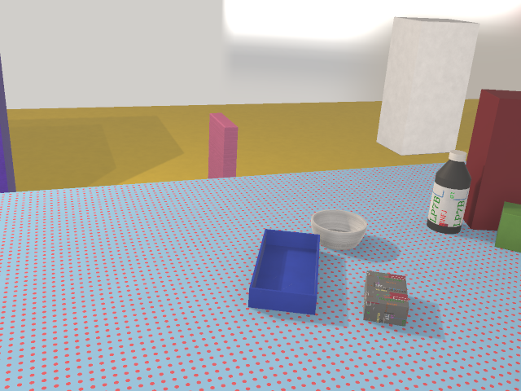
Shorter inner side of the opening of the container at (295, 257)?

0.09 m.

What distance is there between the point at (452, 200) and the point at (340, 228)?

0.21 m.

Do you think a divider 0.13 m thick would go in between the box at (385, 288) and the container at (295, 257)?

No.

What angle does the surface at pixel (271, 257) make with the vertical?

90°.

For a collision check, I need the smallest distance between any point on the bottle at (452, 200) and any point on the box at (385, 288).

0.26 m.

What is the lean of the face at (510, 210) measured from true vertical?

89°.

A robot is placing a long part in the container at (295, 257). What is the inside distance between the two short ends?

0.19 m.

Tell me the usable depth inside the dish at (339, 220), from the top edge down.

0.03 m.

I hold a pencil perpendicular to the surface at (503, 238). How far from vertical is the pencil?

90°.

